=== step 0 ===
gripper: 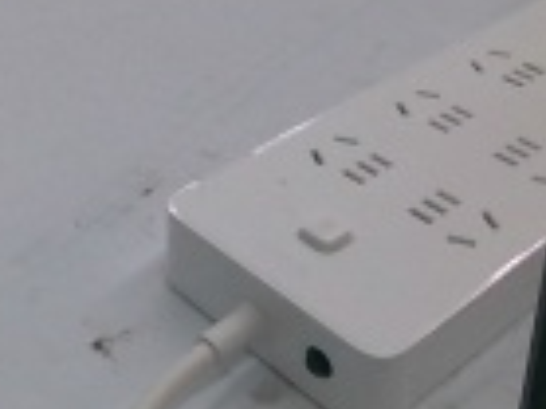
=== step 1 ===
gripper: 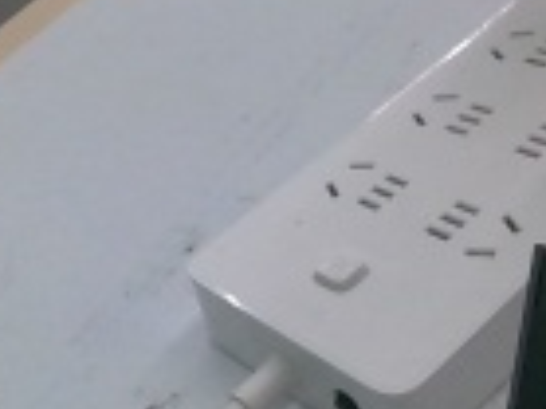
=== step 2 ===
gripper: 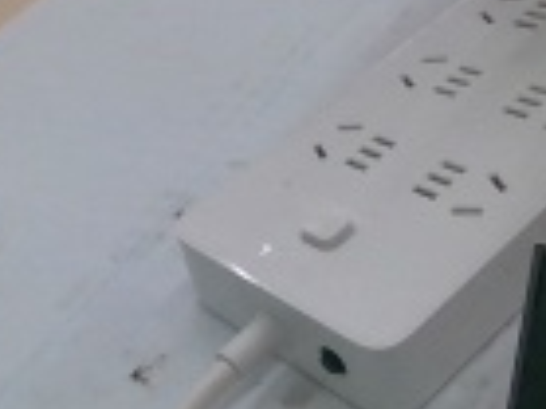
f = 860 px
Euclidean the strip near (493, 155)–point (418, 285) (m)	0.054
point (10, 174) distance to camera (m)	0.362
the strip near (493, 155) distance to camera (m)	0.258
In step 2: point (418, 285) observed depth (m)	0.225
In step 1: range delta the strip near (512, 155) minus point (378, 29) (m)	-0.136
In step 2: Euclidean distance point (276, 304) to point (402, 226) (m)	0.041
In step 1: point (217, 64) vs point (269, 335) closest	point (269, 335)
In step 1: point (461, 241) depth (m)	0.246
